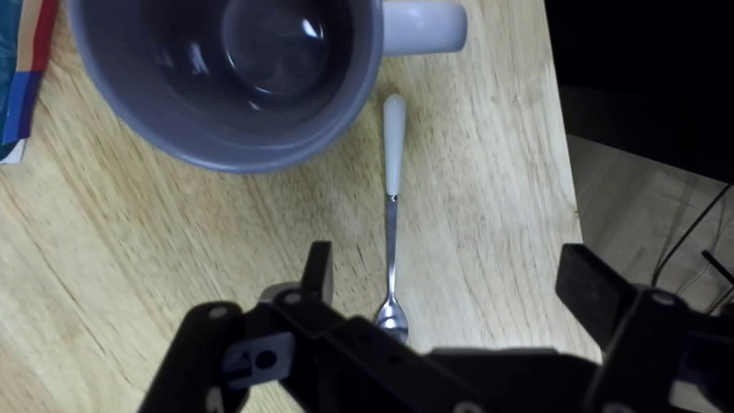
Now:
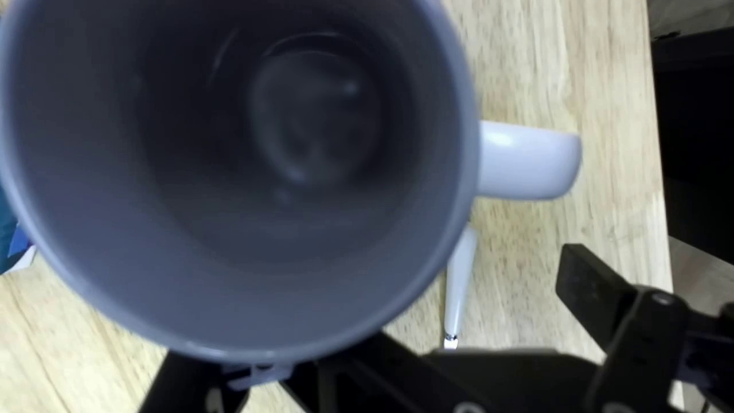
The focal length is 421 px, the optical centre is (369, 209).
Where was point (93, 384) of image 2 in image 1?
[90, 268]
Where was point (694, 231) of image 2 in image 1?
[615, 133]
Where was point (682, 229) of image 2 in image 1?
[606, 134]
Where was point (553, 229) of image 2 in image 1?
[468, 98]
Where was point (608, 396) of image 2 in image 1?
on the gripper
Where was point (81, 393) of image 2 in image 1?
[80, 277]
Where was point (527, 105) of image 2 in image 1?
out of view
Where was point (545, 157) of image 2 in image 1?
out of view
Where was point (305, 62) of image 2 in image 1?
out of view
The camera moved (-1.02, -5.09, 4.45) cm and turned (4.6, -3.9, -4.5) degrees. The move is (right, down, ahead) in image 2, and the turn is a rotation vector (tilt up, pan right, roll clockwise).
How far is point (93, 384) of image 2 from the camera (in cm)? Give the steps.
In image 1: (90, 268)
Lens distortion: small
With the camera's turn undone = (90, 268) rotated by (-4.6, 3.9, 4.5) degrees = (122, 279)
Parallax in y = 279 - 384 = -105 px
Pixels from centre = 279 - 209 = 70 px
Depth = (focal length × move down - pixels from centre × move ahead) / parallax = (421 × (-5.09) - 70 × 4.45) / (-105) = (-2142.89 - 311.5) / (-105) = -2454.39 / (-105) = 23.4 cm
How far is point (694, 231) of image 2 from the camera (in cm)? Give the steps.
In image 1: (615, 133)
Lens distortion: small
With the camera's turn undone = (615, 133) rotated by (-4.6, 3.9, 4.5) degrees = (657, 186)
Parallax in y = 186 - 231 = -45 px
Pixels from centre = 186 - 209 = -23 px
Depth = (focal length × move down - pixels from centre × move ahead) / parallax = (421 × (-5.09) - (-23) × 4.45) / (-45) = (-2142.89 - (-102.35)) / (-45) = -2040.54 / (-45) = 45.3 cm
